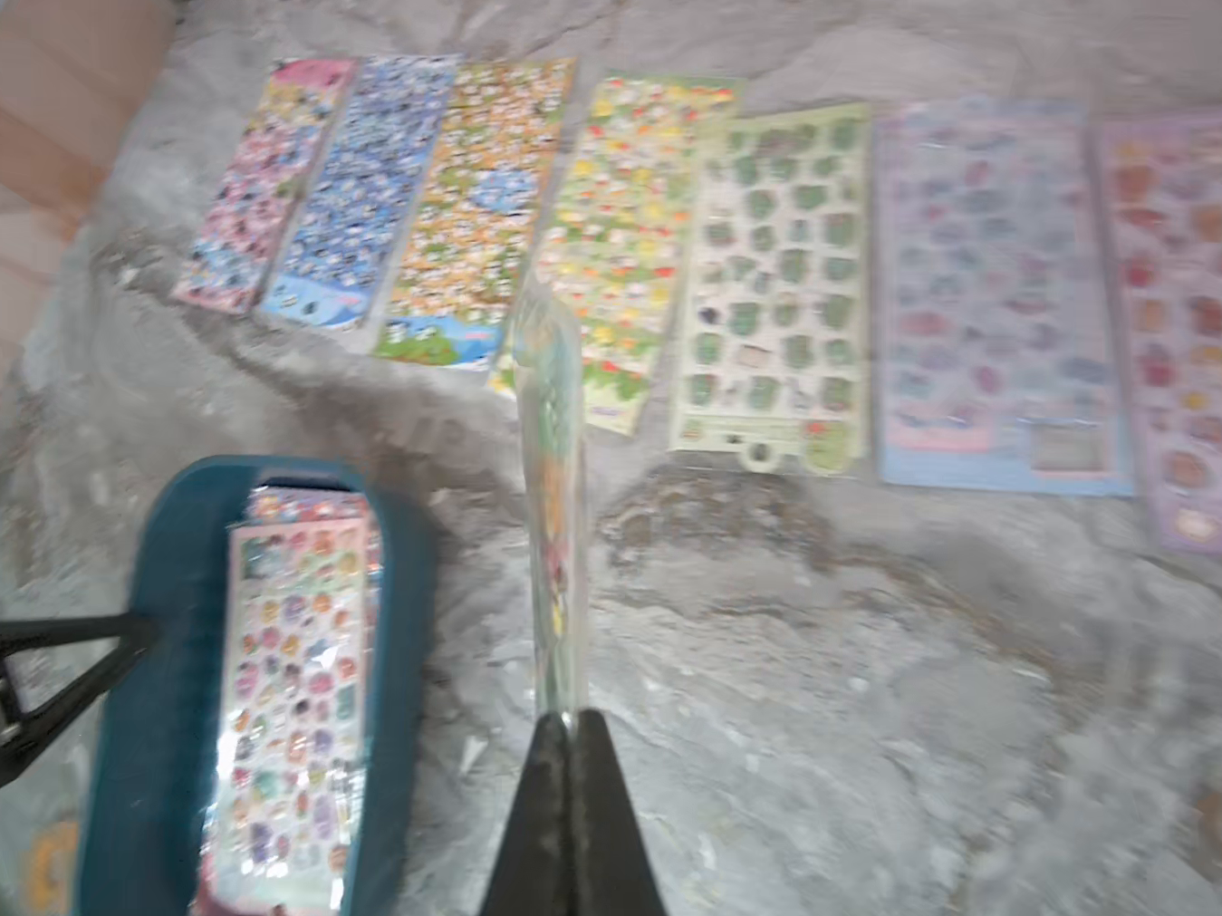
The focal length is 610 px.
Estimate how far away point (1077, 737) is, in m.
0.25
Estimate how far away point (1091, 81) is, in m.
0.31
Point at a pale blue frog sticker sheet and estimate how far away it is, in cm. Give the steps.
Position in the image: (378, 157)
Endpoints: (308, 323), (418, 56)
Apparent size = √((418 - 308)² + (323 - 56)²) = 289 px
Real size ≈ 22.2 cm
Depth = focal length × real size / apparent size = 610 × 22.2 / 289 = 46.9 cm
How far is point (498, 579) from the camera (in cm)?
34.9
